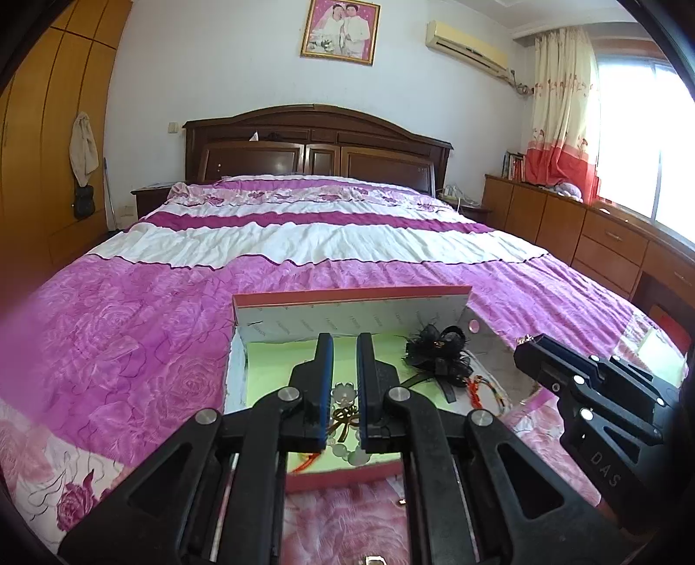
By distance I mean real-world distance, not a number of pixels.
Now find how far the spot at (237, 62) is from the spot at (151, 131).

The spot at (151, 131) and the spot at (237, 62) are 0.831m apart.

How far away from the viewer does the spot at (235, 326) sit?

From the viewpoint of this photo, the spot at (235, 326) is 0.252m away.

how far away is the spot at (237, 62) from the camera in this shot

The distance between the lens and the spot at (237, 62) is 1.357m.

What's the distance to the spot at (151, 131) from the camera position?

The distance between the lens and the spot at (151, 131) is 1.427m.

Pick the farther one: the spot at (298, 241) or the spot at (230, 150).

Seen from the camera, of the spot at (298, 241) and the spot at (230, 150) the further one is the spot at (230, 150).

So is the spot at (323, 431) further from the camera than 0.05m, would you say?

yes

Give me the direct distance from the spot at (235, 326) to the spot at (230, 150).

The Euclidean distance from the spot at (235, 326) to the spot at (230, 150) measures 1.750m.

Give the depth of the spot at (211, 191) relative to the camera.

The spot at (211, 191) sits 1.180m from the camera.

